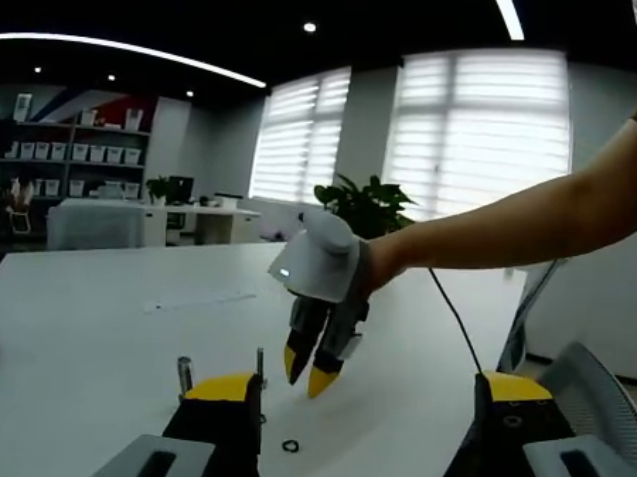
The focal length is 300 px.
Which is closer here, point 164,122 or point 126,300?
point 126,300

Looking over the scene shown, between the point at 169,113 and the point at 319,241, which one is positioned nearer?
the point at 319,241

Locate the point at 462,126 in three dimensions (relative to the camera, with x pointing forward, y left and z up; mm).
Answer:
(1977, -1066, 867)

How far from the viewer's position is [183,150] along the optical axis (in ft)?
11.731

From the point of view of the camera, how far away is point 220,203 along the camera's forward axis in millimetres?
2847

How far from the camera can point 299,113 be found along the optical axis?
10.383ft

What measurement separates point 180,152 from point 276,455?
396.8cm

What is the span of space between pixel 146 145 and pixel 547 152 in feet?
13.124

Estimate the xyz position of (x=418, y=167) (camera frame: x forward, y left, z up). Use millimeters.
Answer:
(2221, -775, 565)

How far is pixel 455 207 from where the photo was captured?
2028mm

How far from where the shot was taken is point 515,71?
1644mm

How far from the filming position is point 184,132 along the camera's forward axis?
3.527 m

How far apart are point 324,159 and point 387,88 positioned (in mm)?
927

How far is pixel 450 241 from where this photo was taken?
0.902ft

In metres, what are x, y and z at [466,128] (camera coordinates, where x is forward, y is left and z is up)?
(1.955, -1.091, 0.851)

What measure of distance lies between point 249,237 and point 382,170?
1.456m

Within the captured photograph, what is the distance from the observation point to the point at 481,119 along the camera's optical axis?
6.123ft

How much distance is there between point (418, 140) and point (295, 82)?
183.5 centimetres

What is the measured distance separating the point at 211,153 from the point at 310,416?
4309mm

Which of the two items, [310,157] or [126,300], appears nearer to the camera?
[126,300]

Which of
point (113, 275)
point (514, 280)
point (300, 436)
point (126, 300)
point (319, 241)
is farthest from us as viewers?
point (514, 280)

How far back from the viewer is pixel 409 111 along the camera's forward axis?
7.436 feet

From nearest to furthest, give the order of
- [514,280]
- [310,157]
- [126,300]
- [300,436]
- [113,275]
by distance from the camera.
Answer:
1. [300,436]
2. [126,300]
3. [113,275]
4. [514,280]
5. [310,157]
